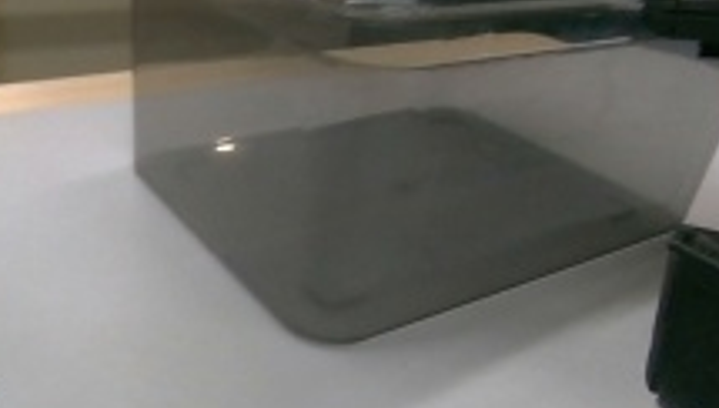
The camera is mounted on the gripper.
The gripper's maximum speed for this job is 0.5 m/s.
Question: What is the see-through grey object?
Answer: A tinted plastic container

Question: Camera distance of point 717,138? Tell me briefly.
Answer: 34.2 cm.

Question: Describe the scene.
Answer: A translucent, smoky grey plastic container with rounded corners rests on a pale surface. A small bright reflection shows on it, and there is a light wood-coloured strip behind it. Black parts, probably of the gripper, show at the right edge.

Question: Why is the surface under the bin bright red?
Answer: It isn't red; it's white or pale grey.

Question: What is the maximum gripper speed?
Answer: The maximum gripper speed is 0.5 m/s.

